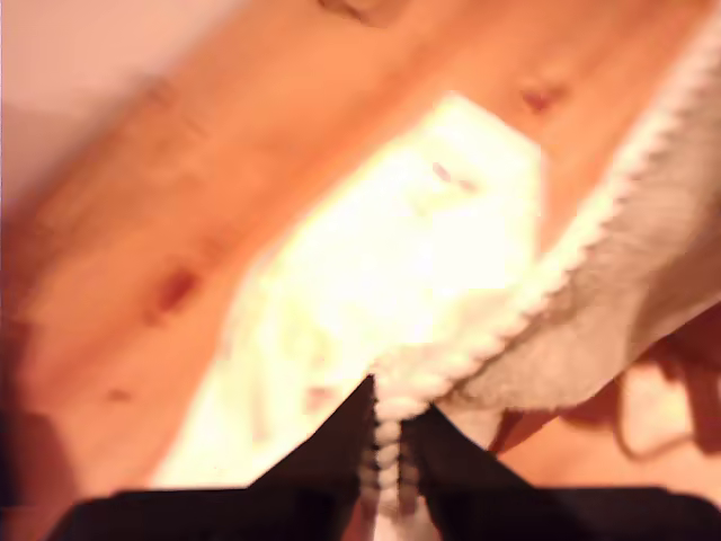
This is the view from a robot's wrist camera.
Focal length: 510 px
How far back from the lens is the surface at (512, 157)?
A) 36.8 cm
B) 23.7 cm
A) 36.8 cm
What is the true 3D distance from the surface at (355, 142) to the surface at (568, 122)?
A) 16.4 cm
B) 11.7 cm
A) 16.4 cm
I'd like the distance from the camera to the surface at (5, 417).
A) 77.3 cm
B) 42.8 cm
B) 42.8 cm
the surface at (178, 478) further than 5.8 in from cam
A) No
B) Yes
B) Yes
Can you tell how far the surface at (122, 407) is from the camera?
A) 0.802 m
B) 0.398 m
B) 0.398 m
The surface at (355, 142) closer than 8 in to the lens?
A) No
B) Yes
A) No
